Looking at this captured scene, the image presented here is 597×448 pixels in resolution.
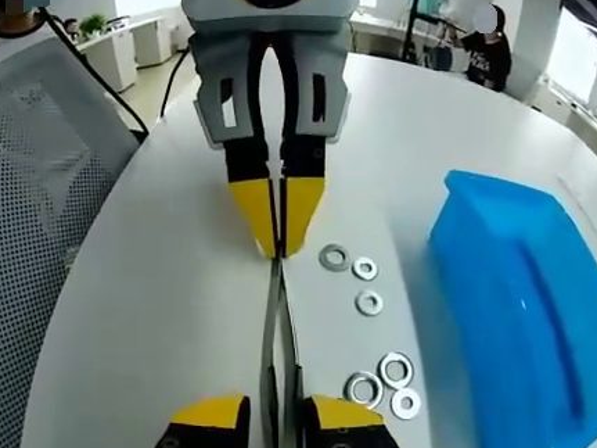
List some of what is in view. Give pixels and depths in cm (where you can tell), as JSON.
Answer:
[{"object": "blue container", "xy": [535, 328]}, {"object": "tweezers", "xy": [270, 334], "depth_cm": 13.6}]

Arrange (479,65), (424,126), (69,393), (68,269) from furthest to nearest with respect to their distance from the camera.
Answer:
(479,65) → (424,126) → (68,269) → (69,393)

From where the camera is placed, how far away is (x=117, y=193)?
207 millimetres

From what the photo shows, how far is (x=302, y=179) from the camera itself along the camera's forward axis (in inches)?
5.87

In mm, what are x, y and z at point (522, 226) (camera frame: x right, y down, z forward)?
(180, -5, 186)

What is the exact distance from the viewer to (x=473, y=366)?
0.399 feet

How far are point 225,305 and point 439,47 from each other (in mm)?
2356

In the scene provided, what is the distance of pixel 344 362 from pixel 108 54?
349.5cm

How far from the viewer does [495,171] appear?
28.3cm

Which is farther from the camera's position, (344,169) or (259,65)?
(344,169)

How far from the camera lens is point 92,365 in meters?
0.111

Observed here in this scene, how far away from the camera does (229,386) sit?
4.54 inches

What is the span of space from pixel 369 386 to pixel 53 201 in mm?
257

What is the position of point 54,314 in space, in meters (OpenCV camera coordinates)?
(-0.149, 0.049, 0.127)

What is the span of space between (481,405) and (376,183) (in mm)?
178

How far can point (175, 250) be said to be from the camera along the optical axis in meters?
0.170

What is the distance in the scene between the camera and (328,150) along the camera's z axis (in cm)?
26.3

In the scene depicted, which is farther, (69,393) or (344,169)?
(344,169)
